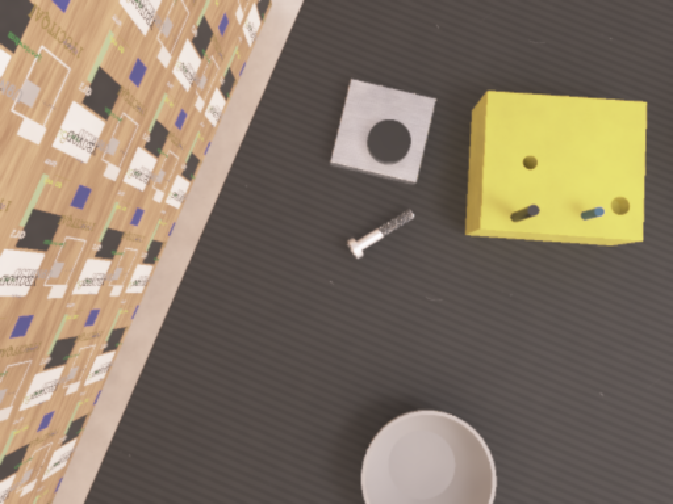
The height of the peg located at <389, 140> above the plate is 0.01 m.
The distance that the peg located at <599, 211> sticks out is 0.02 m.
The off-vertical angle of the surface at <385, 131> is 90°.
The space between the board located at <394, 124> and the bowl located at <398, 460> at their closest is 0.20 m.
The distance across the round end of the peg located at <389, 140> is 0.04 m.
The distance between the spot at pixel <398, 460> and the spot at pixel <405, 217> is 0.22 m.
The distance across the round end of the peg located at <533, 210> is 0.01 m.
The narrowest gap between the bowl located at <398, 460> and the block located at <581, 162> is 0.16 m.
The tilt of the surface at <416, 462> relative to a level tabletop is 0°.
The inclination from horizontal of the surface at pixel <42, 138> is 90°.
